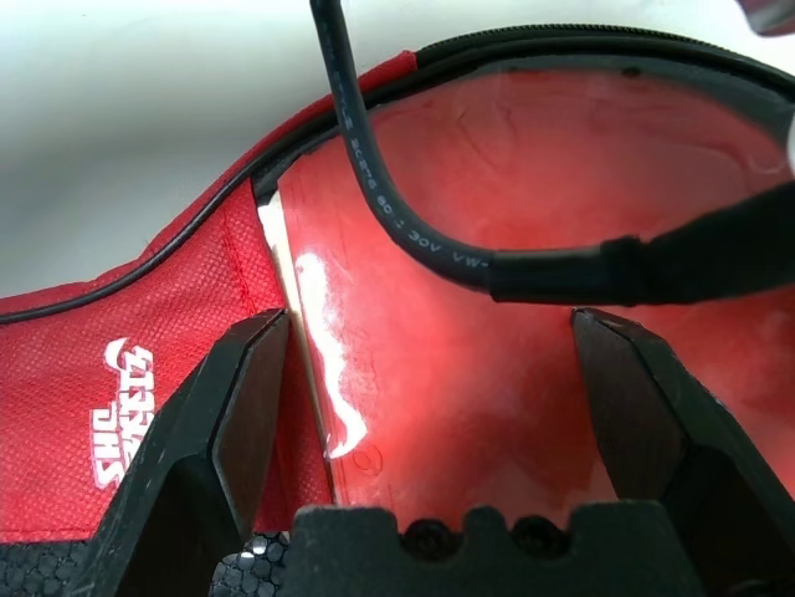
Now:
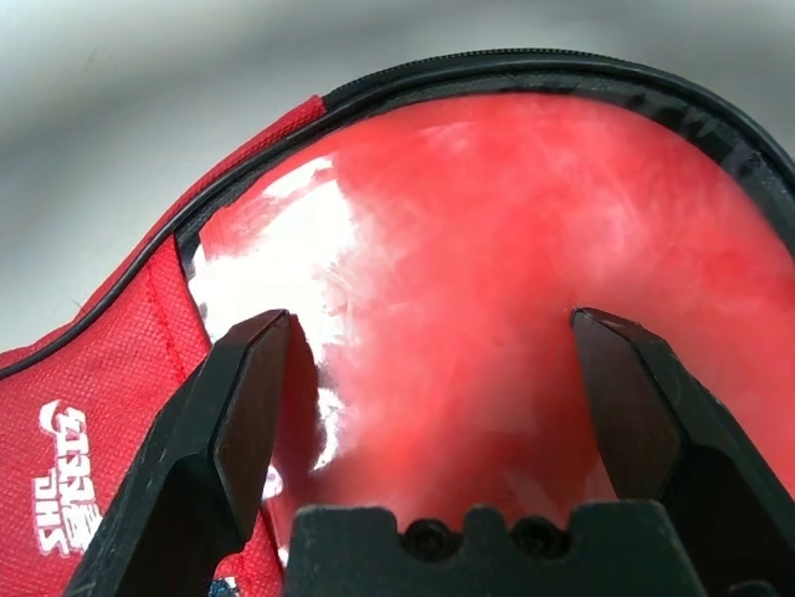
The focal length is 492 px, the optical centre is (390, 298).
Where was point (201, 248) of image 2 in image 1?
[278, 196]
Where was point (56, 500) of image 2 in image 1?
[116, 433]
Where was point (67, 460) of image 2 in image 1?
[130, 395]
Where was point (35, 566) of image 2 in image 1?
[89, 498]
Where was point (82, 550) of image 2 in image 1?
hidden
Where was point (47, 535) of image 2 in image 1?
[105, 467]
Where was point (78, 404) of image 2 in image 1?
[147, 344]
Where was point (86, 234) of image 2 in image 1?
[151, 175]
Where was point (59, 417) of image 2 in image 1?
[125, 354]
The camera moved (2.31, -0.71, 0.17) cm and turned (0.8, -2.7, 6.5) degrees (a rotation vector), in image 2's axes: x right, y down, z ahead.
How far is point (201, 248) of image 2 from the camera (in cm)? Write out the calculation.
Same point in image 1: (278, 196)
Lens distortion: small
Corrected for the turn = (278, 196) rotated by (-0.8, 2.7, -6.5) degrees = (292, 216)
Disparity in x = 292 − 201 = 91 px
Pixels from centre = 292 − 390 = -98 px
Depth = (focal length × move right − pixels from centre × move ahead) ÷ disparity = (492 × 2.31 − (-98) × 0.17) ÷ 91 = (1136.52 − (-16.66)) ÷ 91 = 1153.18 ÷ 91 = 12.7 cm
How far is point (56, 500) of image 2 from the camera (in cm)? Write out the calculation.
Same point in image 1: (116, 433)
Lens distortion: small
Corrected for the turn = (116, 433) rotated by (-0.8, 2.7, -6.5) degrees = (161, 465)
Disparity in x = 161 − 56 = 105 px
Pixels from centre = 161 − 390 = -229 px
Depth = (focal length × move right − pixels from centre × move ahead) ÷ disparity = (492 × 2.31 − (-229) × 0.17) ÷ 105 = (1136.52 − (-38.93)) ÷ 105 = 1175.45 ÷ 105 = 11.2 cm
